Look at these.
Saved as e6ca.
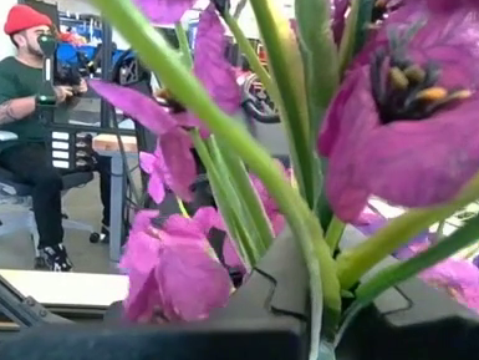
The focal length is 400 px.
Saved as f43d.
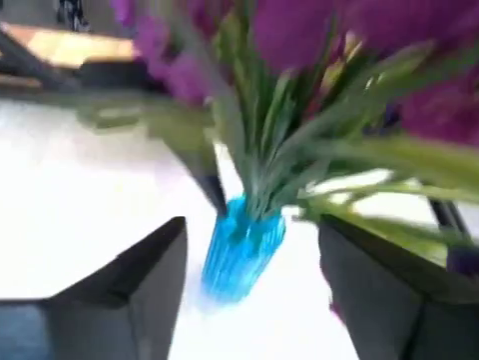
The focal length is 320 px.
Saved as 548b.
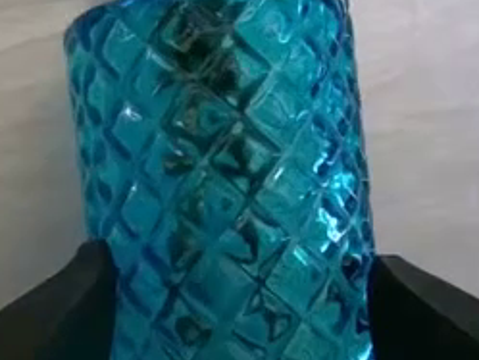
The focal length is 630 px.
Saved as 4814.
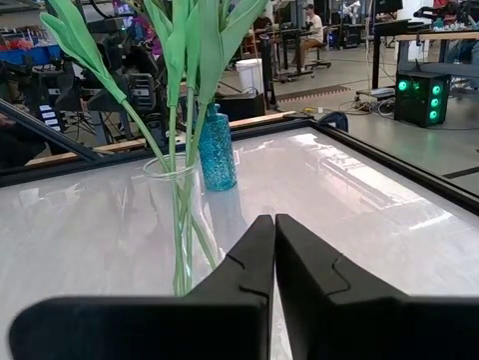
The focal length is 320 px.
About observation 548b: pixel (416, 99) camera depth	14 cm
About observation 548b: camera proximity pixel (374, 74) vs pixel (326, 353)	pixel (326, 353)
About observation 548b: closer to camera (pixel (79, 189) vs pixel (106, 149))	pixel (106, 149)
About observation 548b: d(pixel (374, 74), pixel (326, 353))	6 cm
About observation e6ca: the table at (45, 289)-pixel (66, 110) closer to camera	the table at (45, 289)
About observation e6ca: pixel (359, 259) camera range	8 cm
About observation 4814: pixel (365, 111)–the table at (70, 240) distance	430 cm
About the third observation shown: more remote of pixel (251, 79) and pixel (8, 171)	pixel (8, 171)
